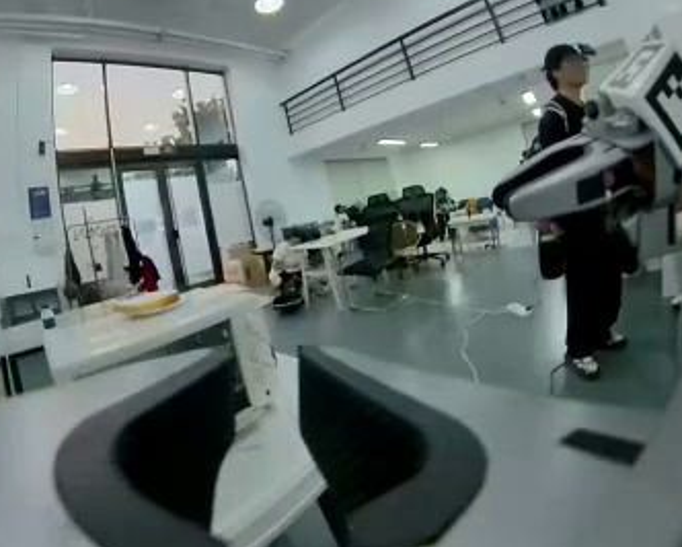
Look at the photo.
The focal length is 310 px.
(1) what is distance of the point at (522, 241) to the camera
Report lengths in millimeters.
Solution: 4726
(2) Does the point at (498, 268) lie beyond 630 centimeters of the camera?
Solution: no
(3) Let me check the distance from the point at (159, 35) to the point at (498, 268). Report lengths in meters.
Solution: 6.19
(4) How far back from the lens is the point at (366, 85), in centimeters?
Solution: 489
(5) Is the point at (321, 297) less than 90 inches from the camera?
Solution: no
